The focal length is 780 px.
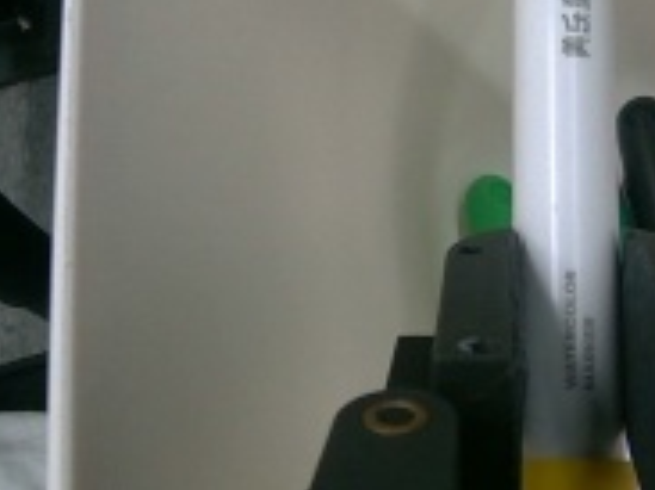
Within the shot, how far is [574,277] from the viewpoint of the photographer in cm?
9.4

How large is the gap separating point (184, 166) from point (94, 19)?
2.0 cm

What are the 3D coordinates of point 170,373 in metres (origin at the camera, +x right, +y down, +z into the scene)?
(-0.017, 0.014, 0.093)

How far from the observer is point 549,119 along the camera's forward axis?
0.101 metres

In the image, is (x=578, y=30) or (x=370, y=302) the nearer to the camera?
(x=578, y=30)

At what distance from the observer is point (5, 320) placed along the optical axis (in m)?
1.164

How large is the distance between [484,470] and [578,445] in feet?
0.062

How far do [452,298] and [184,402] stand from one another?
0.108 feet

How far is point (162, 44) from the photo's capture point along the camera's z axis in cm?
10.8

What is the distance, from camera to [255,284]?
11.5cm

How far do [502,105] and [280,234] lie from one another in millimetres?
102

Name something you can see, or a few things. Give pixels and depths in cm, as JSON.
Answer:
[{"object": "white bin", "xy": [270, 76], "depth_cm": 13.3}, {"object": "yellow marker", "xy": [567, 130], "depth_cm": 10.0}]

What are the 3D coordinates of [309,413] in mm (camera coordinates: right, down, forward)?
(-2, 23, 108)

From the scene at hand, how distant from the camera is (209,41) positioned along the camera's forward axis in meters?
0.118

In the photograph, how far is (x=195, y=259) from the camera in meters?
0.103

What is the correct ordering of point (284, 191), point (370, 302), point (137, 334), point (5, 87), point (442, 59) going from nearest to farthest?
1. point (137, 334)
2. point (284, 191)
3. point (370, 302)
4. point (442, 59)
5. point (5, 87)

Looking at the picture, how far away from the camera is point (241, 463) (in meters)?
0.099
